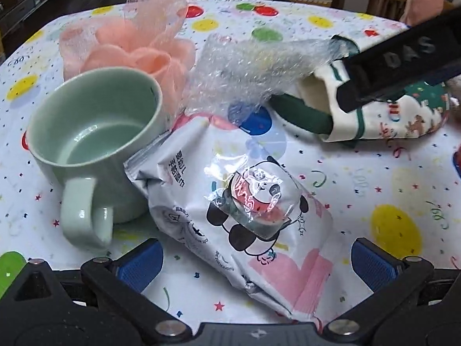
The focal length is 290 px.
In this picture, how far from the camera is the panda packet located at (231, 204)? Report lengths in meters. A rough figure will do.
0.16 meters
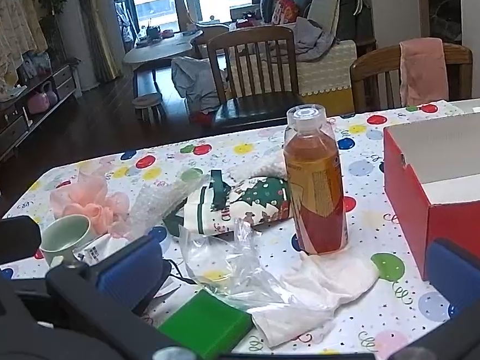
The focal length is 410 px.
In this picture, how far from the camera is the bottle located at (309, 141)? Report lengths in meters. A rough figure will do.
0.44 meters
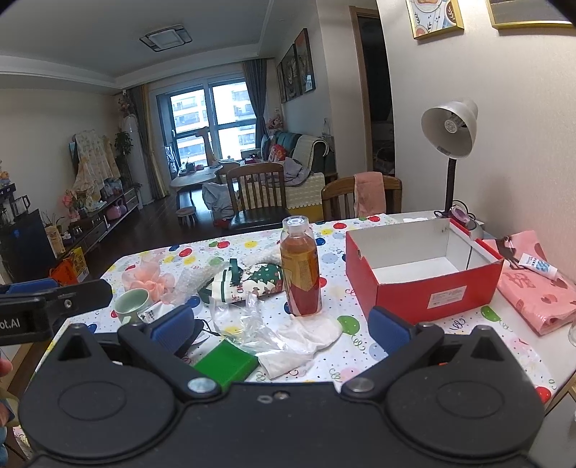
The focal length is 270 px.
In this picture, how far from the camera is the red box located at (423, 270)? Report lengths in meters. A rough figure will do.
0.55 meters
